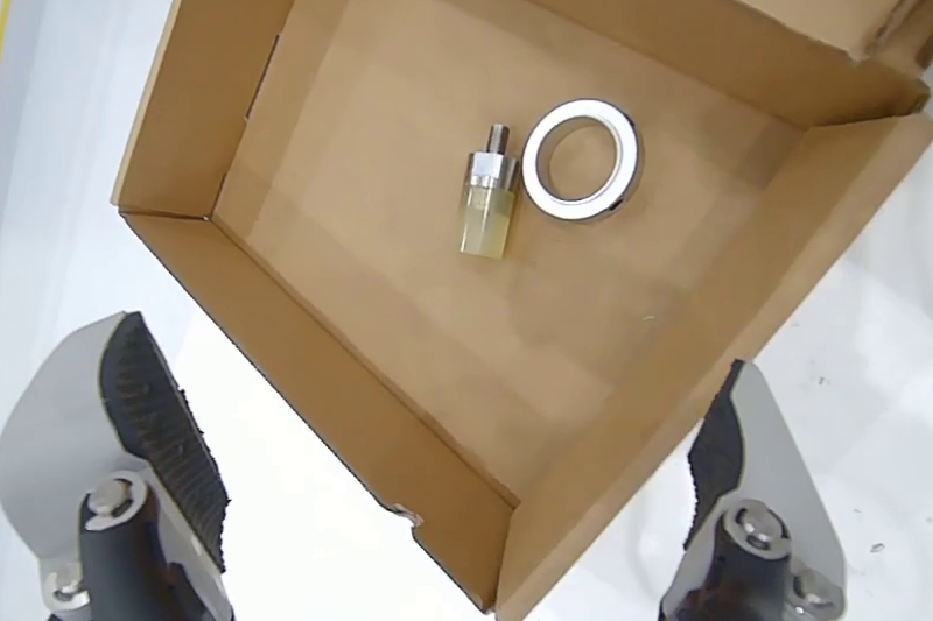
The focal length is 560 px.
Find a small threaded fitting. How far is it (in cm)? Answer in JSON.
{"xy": [486, 198], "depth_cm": 25.5}
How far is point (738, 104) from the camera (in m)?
0.214
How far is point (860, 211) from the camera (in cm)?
14.8
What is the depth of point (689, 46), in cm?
19.7
